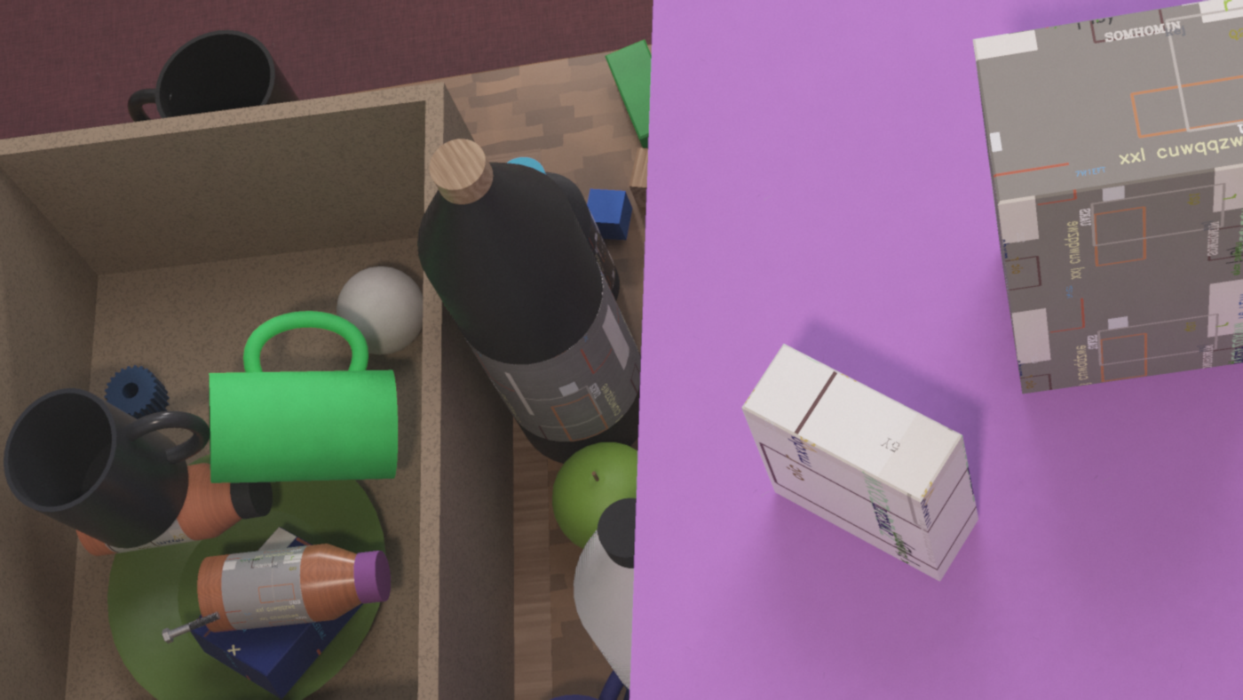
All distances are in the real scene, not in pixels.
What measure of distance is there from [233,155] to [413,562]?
27.6 cm

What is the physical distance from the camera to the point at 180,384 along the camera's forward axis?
156.8 cm

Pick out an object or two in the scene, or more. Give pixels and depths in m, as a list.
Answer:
- block (611,212): 1.532 m
- mug (303,415): 1.401 m

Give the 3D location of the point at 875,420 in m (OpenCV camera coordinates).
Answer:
(0.086, 0.024, 0.802)

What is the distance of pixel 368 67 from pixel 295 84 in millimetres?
79

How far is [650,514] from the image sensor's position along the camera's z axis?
89.4 cm

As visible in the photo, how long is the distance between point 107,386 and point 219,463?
8.39 inches

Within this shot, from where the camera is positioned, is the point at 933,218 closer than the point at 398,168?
Yes

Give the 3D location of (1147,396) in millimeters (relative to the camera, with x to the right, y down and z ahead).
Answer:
(193, 17, 874)

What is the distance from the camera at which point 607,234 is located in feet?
5.070

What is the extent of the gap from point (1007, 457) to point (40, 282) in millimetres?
829

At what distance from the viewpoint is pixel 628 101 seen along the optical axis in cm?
155.3

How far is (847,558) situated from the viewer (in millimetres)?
871

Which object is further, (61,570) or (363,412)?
(61,570)

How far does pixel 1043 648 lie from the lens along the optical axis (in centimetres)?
84.2

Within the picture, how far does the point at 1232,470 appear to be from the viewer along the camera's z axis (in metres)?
0.855

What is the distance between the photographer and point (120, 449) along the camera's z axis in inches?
53.98

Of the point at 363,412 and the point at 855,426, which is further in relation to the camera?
the point at 363,412
